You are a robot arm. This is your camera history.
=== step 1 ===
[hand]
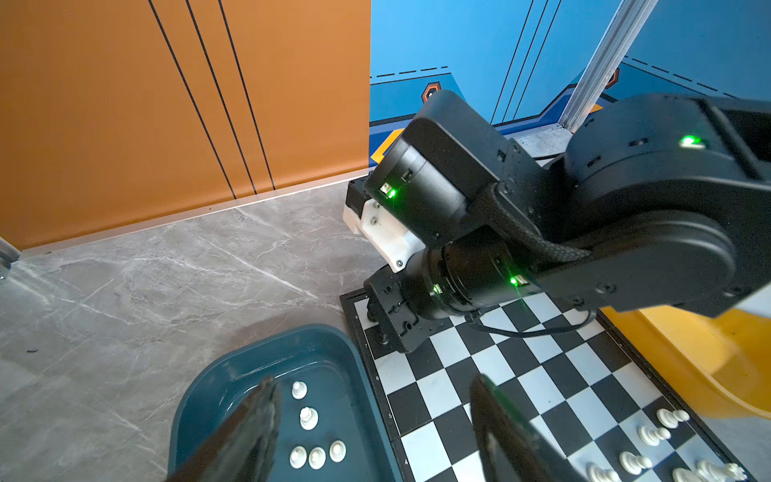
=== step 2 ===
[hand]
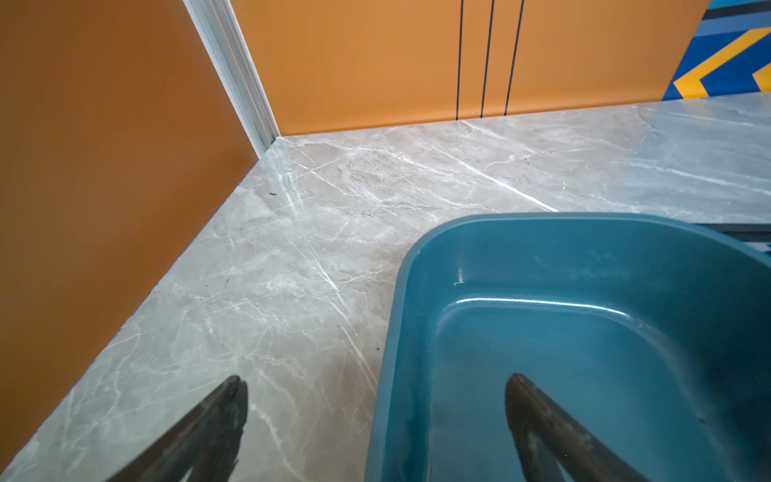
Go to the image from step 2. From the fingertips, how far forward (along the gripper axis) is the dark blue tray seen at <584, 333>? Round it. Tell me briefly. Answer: Around 6 centimetres to go.
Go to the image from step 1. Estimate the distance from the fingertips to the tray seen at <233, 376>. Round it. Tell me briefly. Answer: That's about 25 centimetres.
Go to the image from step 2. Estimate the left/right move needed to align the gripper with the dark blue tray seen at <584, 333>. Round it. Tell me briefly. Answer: Around 13 centimetres right.
